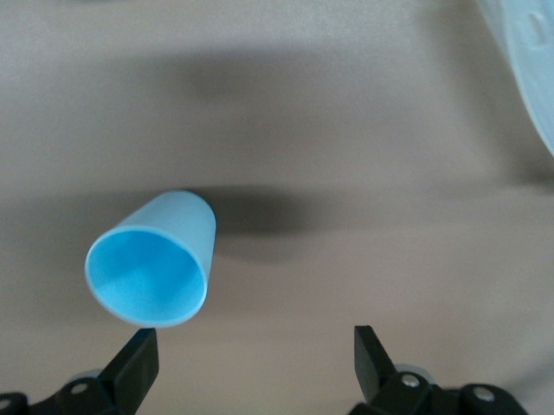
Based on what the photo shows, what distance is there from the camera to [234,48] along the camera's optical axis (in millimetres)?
223

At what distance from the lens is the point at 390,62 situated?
8.83 inches

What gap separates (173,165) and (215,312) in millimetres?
150

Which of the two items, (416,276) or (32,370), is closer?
(416,276)

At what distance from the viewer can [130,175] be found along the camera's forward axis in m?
0.27

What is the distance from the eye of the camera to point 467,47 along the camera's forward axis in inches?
8.61

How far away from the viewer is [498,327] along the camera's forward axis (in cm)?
32.3

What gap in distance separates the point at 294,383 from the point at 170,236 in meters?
0.25

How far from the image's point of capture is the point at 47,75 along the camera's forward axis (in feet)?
0.77

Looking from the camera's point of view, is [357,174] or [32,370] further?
[32,370]

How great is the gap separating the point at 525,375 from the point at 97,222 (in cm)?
45.1

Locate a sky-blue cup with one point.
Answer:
(155, 263)

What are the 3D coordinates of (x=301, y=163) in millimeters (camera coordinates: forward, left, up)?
(257, -17, 35)

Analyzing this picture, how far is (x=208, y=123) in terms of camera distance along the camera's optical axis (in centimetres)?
24.6

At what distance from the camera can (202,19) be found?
0.708ft

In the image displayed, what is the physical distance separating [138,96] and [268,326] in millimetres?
235

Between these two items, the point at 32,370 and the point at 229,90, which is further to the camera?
the point at 32,370

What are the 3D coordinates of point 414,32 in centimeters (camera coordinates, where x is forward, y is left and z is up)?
(21.6, -8.8, 11.5)
